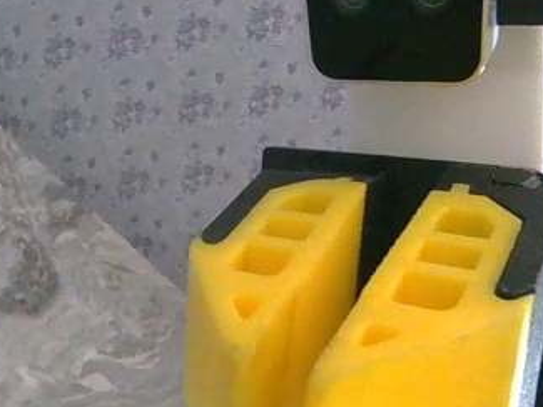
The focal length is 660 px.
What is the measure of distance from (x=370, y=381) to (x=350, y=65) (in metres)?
0.091

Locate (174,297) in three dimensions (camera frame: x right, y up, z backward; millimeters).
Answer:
(-114, -111, -763)

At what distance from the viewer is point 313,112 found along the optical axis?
30.35 inches

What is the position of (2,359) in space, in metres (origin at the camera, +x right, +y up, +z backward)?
(-0.217, -0.126, -0.512)

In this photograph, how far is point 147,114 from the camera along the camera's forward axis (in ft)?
2.663

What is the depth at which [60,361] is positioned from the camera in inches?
21.88

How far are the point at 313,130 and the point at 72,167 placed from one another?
317 mm

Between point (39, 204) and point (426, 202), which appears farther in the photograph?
point (39, 204)

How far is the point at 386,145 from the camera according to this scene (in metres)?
0.178

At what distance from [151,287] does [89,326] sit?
134 millimetres

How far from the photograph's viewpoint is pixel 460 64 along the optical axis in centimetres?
15.1

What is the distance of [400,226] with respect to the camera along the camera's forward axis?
15.9 cm

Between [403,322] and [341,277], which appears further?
[341,277]

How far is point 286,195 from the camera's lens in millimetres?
141

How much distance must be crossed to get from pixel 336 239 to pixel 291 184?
0.027 meters

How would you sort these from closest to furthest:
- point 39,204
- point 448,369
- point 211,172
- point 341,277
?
point 448,369 → point 341,277 → point 39,204 → point 211,172

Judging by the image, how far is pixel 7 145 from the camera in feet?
2.487

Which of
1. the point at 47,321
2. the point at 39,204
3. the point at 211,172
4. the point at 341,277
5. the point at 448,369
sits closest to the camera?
the point at 448,369

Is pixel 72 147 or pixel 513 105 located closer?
pixel 513 105

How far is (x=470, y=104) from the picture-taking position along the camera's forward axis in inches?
6.56

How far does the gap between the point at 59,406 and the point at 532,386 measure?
0.475 metres

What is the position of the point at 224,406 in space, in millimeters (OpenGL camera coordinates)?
(-7, -32, -100)

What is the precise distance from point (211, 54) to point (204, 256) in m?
0.686
